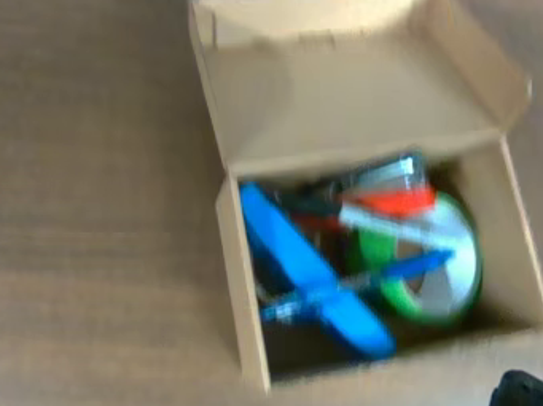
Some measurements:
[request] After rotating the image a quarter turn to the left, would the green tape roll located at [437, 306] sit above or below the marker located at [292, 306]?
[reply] Above
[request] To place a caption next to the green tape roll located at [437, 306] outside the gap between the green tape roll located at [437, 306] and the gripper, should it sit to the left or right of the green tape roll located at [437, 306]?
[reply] Right
